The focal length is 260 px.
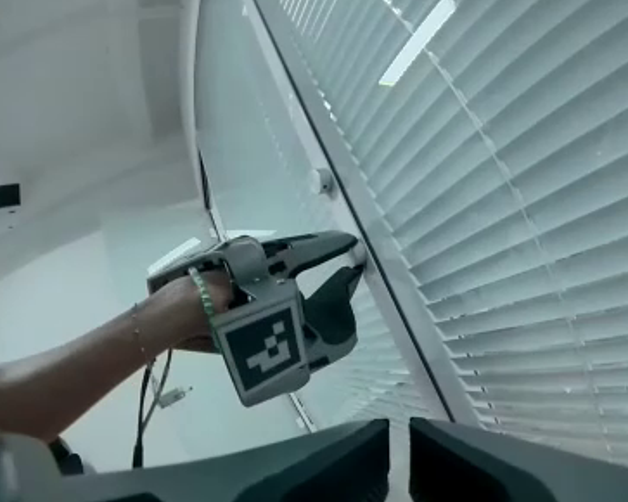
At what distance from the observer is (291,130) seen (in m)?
0.431

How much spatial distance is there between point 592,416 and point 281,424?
231.3 centimetres

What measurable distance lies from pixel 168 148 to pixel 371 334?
110.45 inches

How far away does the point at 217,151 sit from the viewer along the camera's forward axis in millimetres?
1106

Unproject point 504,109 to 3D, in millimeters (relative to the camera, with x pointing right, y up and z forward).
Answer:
(113, 97, 131)

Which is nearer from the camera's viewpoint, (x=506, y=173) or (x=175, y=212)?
(x=506, y=173)

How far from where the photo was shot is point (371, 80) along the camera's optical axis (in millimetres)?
238

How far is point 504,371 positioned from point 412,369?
120mm

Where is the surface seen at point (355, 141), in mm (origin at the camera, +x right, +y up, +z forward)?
(41, 123, 285)

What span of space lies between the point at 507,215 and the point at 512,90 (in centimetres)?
8.3

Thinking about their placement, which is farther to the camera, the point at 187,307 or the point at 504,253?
the point at 187,307

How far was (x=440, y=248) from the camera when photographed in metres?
0.211

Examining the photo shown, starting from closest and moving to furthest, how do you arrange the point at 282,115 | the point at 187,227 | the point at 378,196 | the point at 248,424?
the point at 378,196 → the point at 282,115 → the point at 248,424 → the point at 187,227

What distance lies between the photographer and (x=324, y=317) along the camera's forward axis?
254 mm

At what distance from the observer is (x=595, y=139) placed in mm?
85

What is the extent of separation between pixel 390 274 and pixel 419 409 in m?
0.225

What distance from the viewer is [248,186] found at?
0.775 meters

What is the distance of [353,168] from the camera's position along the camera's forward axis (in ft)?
0.971

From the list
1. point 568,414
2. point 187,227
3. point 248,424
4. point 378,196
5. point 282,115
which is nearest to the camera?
point 568,414

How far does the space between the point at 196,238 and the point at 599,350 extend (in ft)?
8.520

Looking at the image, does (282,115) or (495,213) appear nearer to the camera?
(495,213)

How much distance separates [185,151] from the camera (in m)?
2.568

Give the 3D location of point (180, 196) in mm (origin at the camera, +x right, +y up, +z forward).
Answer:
(-1240, 516, 2470)
